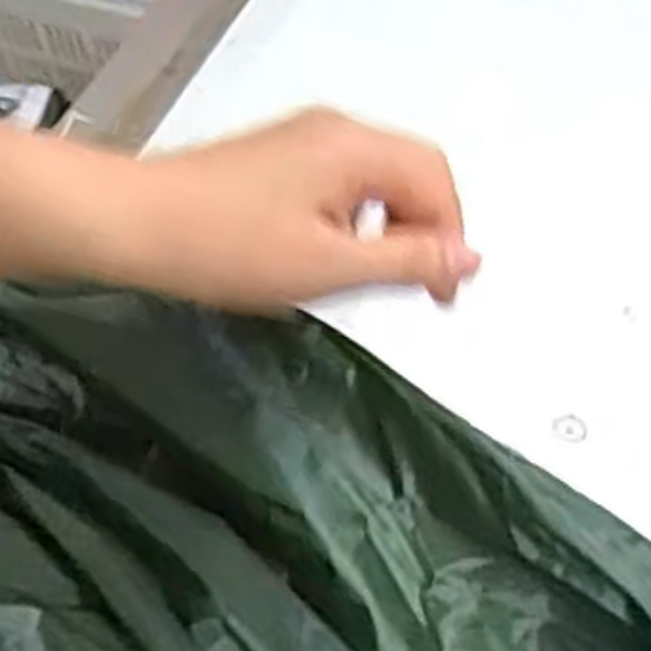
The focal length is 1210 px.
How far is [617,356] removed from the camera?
0.854 m

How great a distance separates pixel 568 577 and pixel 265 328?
0.143 m

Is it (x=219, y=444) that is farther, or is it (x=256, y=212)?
(x=219, y=444)

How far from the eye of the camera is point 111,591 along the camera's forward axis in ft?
1.288

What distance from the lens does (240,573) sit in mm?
404

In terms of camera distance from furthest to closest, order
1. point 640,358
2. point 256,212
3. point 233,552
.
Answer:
1. point 640,358
2. point 233,552
3. point 256,212

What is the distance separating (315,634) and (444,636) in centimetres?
5.7

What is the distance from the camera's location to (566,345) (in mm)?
857

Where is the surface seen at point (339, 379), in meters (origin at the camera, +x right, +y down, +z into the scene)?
(0.006, 0.020, 0.448)

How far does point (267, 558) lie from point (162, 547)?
0.035 m

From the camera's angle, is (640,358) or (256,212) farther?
(640,358)

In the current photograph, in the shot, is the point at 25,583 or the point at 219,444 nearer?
the point at 25,583

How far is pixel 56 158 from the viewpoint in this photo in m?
0.362

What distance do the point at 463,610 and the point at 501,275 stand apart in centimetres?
44.1

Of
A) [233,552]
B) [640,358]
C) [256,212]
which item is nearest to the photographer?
[256,212]

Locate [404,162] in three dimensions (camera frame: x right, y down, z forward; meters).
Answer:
(0.026, -0.053, 0.393)

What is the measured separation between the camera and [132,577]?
15.64 inches

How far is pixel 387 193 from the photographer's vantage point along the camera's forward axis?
1.275 feet

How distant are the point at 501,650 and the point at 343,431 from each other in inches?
3.79

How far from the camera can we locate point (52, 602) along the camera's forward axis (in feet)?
1.263

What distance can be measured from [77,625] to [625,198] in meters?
0.534

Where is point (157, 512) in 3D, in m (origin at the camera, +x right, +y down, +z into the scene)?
(-0.057, 0.063, 0.417)

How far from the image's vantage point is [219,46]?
2.099 feet
